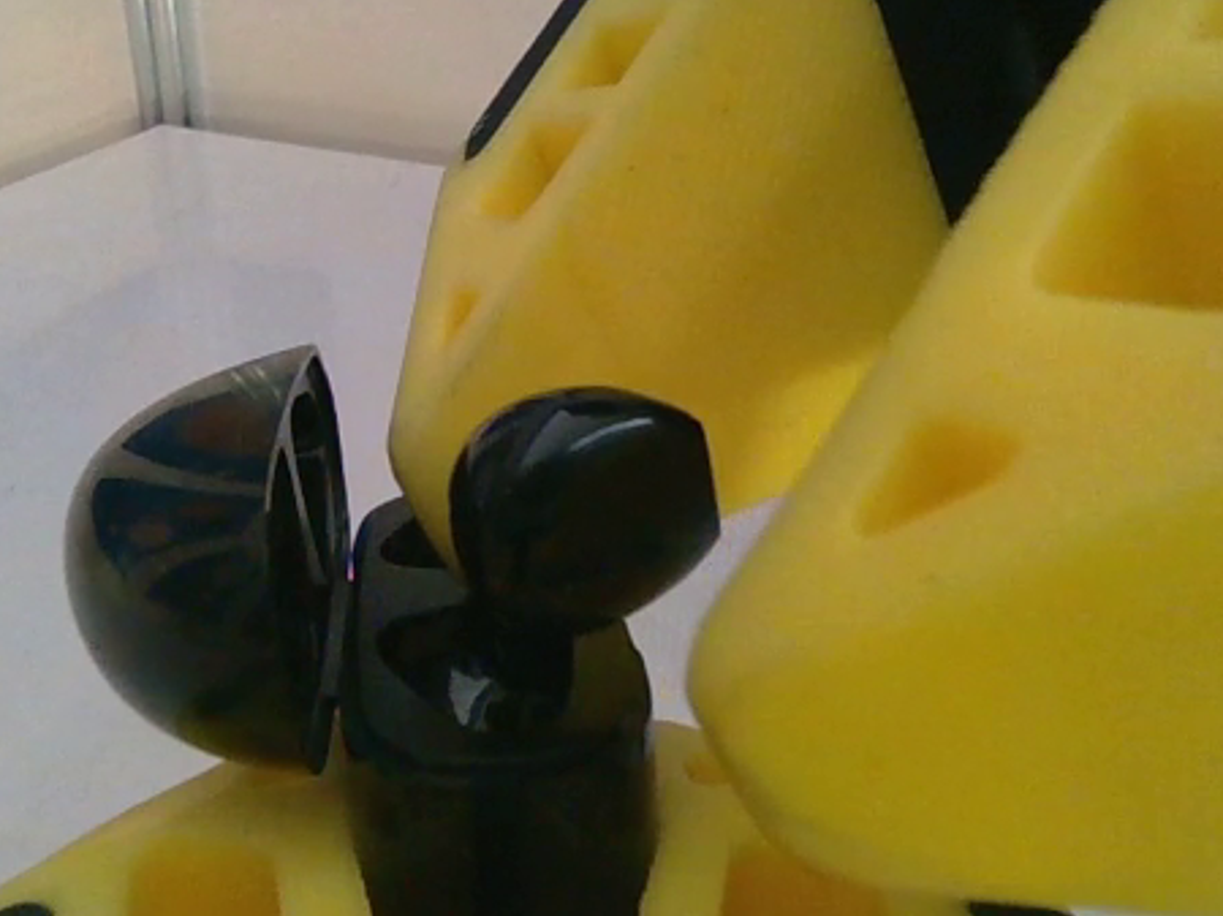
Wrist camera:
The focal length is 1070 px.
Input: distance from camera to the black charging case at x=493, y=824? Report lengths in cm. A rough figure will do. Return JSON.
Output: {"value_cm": 6}
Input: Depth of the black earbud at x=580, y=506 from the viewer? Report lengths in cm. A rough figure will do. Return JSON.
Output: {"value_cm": 6}
